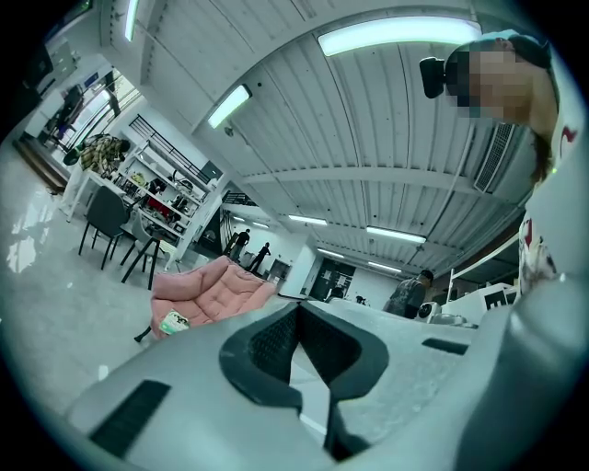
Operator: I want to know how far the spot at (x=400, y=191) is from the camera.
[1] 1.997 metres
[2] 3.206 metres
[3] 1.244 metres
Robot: 1
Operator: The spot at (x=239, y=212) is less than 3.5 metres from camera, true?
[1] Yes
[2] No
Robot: 2
